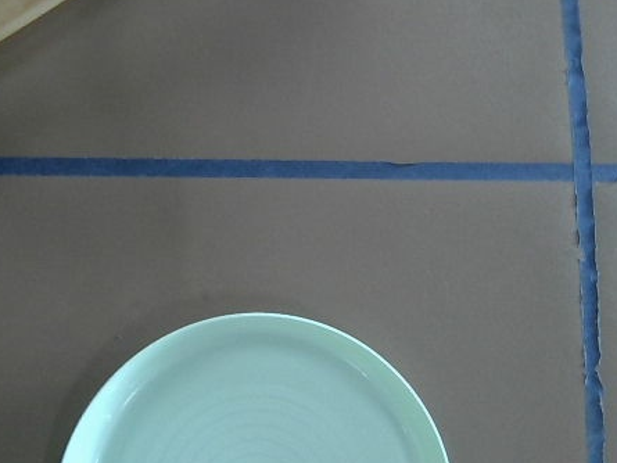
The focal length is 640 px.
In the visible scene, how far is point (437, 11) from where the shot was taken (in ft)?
1.142

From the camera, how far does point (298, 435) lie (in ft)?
1.047

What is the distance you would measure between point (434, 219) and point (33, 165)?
0.206 metres

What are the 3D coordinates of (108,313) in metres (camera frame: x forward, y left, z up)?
(0.319, 0.101, -0.042)

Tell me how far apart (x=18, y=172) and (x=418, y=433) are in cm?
23.5

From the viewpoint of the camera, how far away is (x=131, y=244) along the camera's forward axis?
32.2 centimetres

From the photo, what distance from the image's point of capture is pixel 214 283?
1.068 ft

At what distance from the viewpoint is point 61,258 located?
0.318 meters

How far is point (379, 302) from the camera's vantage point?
0.332m

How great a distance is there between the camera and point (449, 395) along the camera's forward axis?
0.331 m

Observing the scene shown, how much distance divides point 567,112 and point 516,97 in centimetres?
2.7

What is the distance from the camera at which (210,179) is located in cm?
32.9

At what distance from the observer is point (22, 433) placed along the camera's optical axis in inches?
12.23

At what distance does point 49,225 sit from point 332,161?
14.8 centimetres

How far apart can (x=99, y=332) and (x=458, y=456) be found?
0.625ft

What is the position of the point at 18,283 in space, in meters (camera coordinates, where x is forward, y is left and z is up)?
(0.315, 0.145, -0.026)

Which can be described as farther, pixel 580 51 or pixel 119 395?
pixel 580 51

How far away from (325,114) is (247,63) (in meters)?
0.049

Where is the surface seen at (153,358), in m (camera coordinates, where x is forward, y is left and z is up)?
(0.307, 0.075, -0.061)
